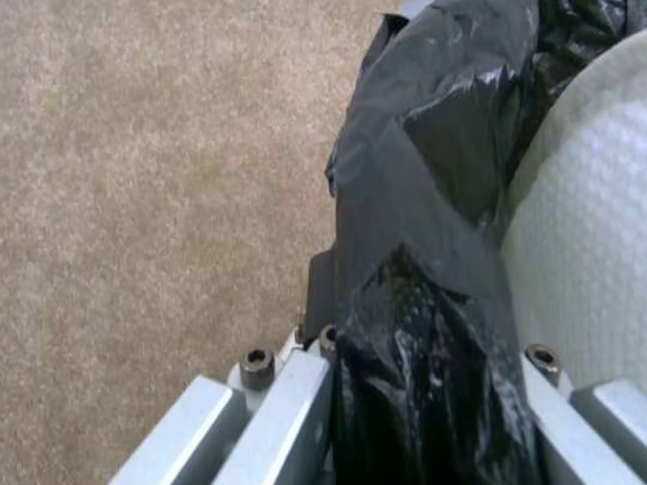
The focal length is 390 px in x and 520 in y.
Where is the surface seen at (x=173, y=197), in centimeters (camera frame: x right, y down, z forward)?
(-16.2, -3.6, 42.4)

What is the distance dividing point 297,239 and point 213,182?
4.20 inches

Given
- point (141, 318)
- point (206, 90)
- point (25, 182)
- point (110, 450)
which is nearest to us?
point (110, 450)

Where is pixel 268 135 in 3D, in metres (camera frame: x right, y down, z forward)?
(-0.068, -0.098, 0.479)

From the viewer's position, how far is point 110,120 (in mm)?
448

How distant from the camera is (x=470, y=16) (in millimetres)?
107

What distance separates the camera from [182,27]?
0.520 meters

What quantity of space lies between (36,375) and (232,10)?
41.0cm

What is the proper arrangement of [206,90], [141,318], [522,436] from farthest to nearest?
[206,90] > [141,318] > [522,436]

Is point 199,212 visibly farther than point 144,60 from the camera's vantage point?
No

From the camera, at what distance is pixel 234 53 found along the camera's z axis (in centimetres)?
52.0

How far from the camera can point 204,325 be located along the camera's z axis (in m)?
0.378

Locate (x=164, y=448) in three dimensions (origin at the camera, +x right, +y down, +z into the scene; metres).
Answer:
(-0.029, 0.028, 0.070)

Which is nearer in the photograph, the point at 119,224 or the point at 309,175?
the point at 119,224

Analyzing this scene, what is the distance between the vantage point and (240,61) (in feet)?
1.695

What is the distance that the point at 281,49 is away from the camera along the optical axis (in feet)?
1.764

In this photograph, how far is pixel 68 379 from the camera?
34.0cm

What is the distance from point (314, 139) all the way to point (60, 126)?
28.4 centimetres

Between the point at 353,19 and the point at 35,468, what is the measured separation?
55.0cm

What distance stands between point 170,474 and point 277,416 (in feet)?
0.066

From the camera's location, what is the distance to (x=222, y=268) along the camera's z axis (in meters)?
0.404

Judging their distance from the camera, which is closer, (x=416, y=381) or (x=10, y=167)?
(x=416, y=381)

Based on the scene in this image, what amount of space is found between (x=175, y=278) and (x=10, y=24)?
1.079ft
